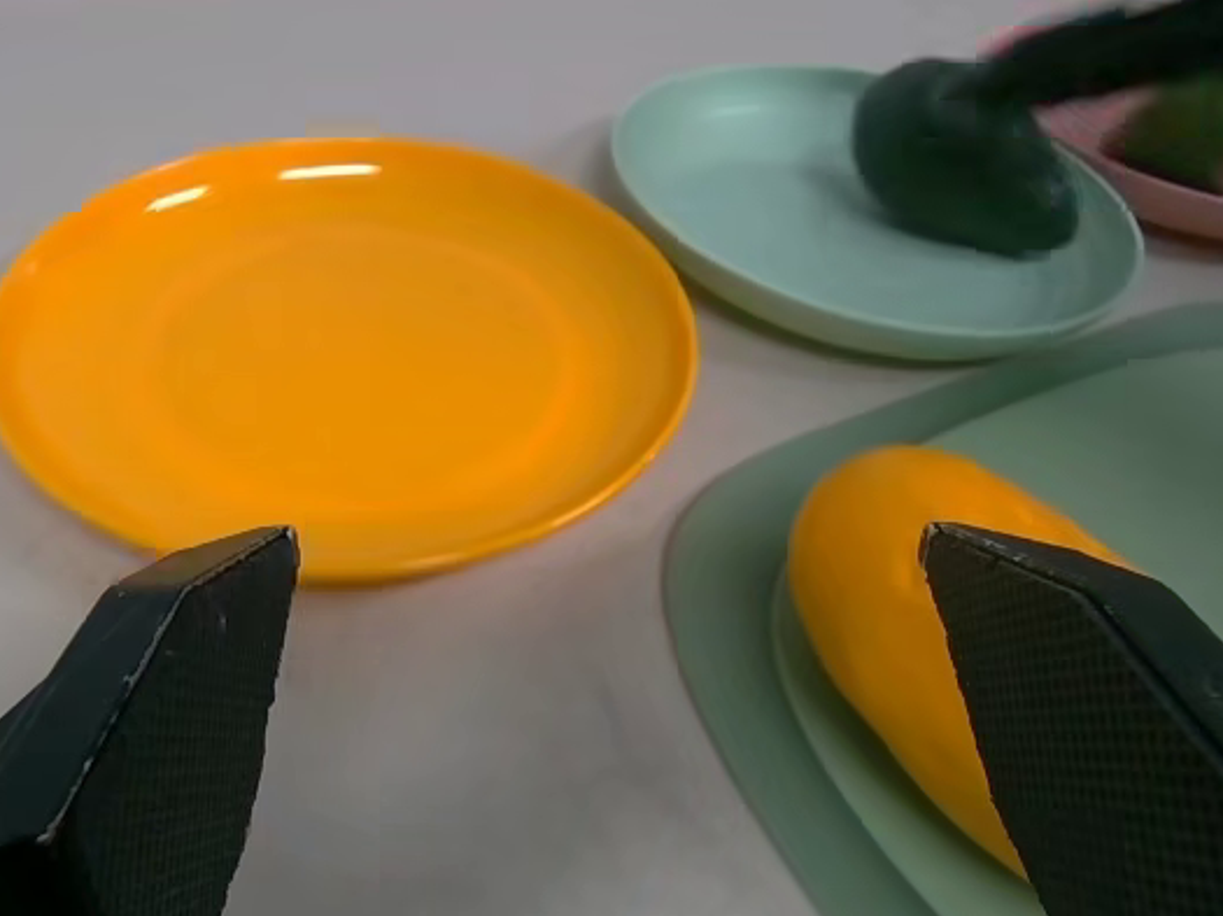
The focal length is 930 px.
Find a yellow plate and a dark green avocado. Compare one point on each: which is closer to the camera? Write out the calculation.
Yellow plate: at (401, 350), depth ~ 27.1 cm
Dark green avocado: at (965, 171), depth ~ 32.0 cm
Depths: 27.1 < 32.0
Closer to the camera: yellow plate
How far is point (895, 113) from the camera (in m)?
0.334
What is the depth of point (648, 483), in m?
0.243
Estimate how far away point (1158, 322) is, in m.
0.318
